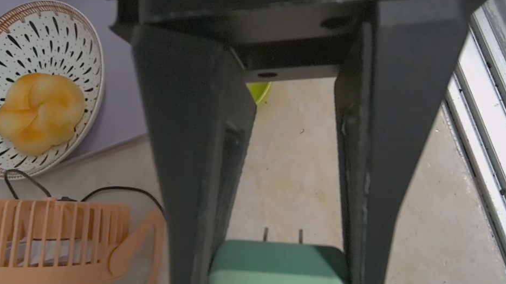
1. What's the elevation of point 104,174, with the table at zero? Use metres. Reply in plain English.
It's 0.000 m up.
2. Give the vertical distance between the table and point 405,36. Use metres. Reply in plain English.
It's 0.288 m up.
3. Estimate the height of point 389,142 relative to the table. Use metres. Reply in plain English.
It's 0.280 m up.
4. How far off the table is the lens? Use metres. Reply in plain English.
The camera is at 0.366 m.
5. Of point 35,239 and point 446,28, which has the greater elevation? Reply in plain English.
Point 446,28 is higher.
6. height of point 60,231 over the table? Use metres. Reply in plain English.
Its height is 0.118 m.
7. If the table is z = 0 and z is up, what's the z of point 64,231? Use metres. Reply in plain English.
It's 0.113 m up.
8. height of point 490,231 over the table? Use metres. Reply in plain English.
It's 0.000 m up.
